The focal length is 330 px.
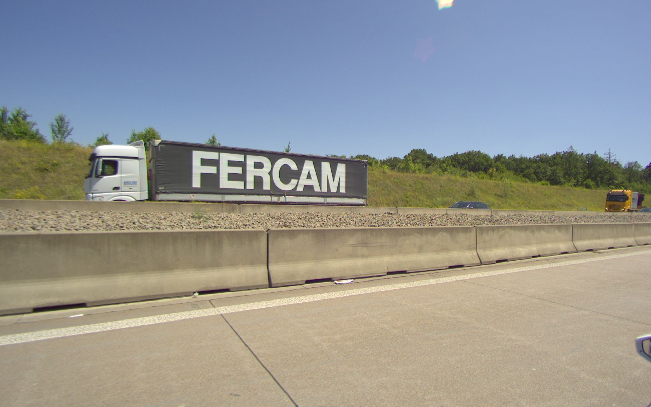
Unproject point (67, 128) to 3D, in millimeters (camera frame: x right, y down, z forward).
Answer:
(-24628, -7017, 31541)

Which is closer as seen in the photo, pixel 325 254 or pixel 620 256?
pixel 325 254

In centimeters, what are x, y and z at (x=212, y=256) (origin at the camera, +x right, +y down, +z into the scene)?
(-198, 84, 574)

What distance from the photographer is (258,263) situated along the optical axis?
6.09 metres

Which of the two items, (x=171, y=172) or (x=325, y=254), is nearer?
(x=325, y=254)

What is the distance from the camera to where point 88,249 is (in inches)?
192

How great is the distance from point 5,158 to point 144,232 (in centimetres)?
2918

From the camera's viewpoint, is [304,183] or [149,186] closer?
[149,186]

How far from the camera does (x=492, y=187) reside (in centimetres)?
5793

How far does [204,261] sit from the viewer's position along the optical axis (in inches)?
221

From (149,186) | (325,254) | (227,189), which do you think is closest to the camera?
(325,254)

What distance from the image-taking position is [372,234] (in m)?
7.42

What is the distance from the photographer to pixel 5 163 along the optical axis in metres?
24.5

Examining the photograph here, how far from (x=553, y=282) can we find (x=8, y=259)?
9.22 m

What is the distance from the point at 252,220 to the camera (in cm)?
800

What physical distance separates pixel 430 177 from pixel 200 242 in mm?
49274

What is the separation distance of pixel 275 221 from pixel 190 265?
112 inches

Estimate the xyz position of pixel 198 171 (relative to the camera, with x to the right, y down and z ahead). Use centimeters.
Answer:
(-699, -179, 1799)

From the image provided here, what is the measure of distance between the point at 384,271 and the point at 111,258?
5189 mm

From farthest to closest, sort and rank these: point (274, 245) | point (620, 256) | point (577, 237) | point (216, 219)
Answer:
point (577, 237), point (620, 256), point (216, 219), point (274, 245)

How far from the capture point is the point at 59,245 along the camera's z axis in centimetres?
471

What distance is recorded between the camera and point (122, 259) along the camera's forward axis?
5.08 m

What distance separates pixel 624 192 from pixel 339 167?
5310 centimetres
